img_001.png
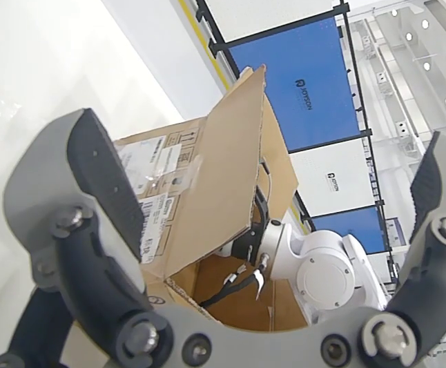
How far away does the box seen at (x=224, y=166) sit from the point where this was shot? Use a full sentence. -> From the lens, the box seen at (x=224, y=166) is about 1.1 feet away.
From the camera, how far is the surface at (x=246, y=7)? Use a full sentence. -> In camera coordinates, the surface at (x=246, y=7) has a depth of 7.7 feet.
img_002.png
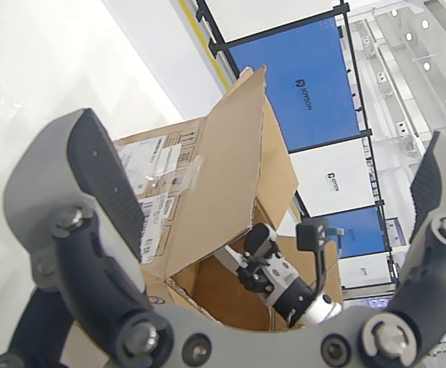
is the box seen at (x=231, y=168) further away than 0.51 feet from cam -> yes
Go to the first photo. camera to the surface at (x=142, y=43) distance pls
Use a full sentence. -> Seen from the camera, the surface at (x=142, y=43) lies at a depth of 5.8 feet.
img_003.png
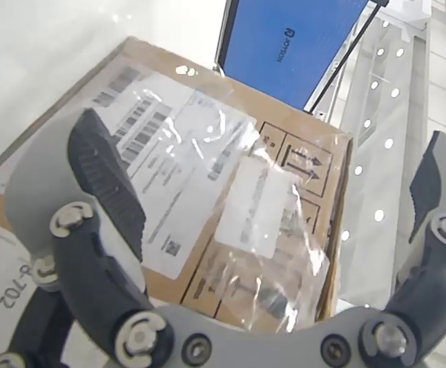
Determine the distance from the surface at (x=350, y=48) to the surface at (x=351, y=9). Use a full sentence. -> Taking depth into account, the surface at (x=350, y=48) and the surface at (x=351, y=9) are 1.2 feet apart.
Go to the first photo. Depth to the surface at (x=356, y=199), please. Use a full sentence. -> Relative to the camera, the surface at (x=356, y=199) sits at a depth of 13.5 feet.
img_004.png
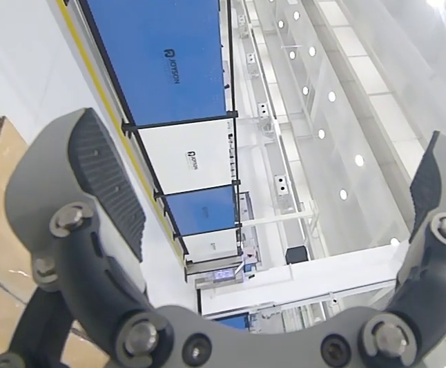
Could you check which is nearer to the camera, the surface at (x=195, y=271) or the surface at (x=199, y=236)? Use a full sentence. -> From the camera's viewpoint, the closer of the surface at (x=195, y=271) and the surface at (x=199, y=236) is the surface at (x=199, y=236).
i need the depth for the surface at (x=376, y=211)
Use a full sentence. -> From the lens, the surface at (x=376, y=211) is about 20.4 feet away.
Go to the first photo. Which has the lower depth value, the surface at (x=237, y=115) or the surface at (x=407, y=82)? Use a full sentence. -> Looking at the surface at (x=237, y=115) and the surface at (x=407, y=82), what sits nearer the lens is the surface at (x=237, y=115).
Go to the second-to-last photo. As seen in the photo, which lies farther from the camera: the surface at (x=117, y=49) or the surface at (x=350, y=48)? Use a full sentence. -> Of the surface at (x=117, y=49) and the surface at (x=350, y=48), the more remote from the camera is the surface at (x=350, y=48).
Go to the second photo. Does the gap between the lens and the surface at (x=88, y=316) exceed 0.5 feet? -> no
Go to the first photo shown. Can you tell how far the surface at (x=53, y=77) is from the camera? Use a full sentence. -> The z-distance from the camera to the surface at (x=53, y=77) is 1.4 feet.
